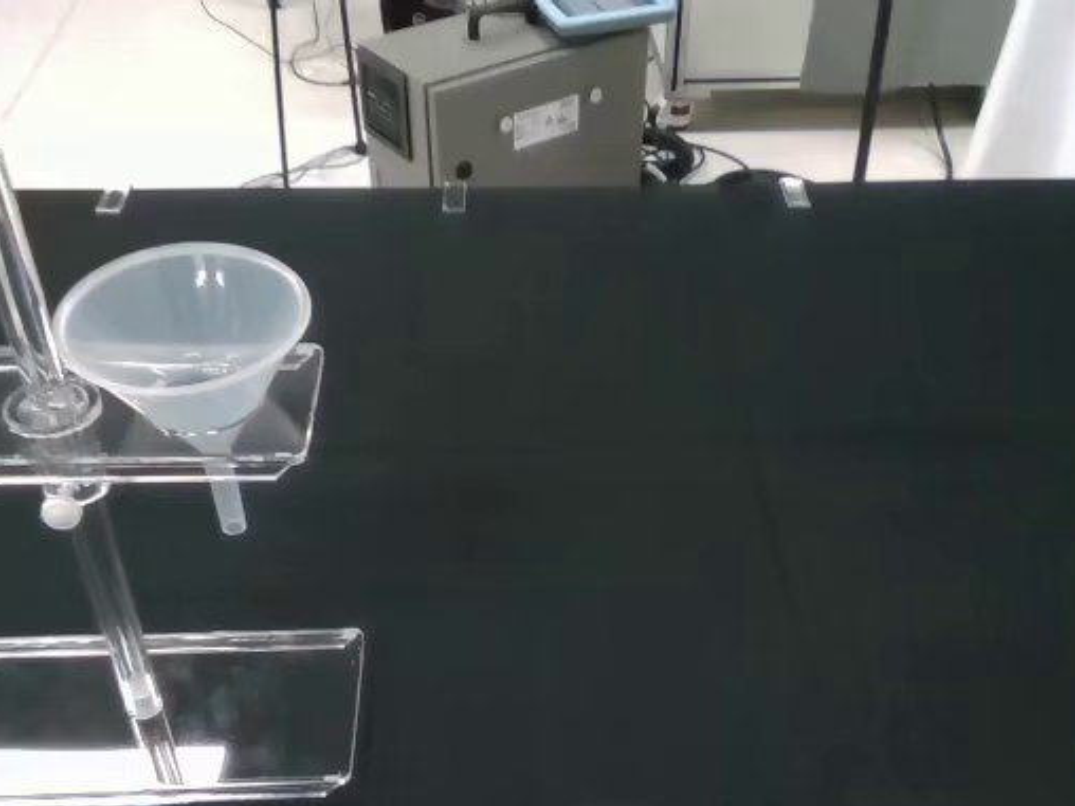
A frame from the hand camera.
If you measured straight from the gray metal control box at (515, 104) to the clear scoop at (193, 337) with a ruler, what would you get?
139.1 centimetres

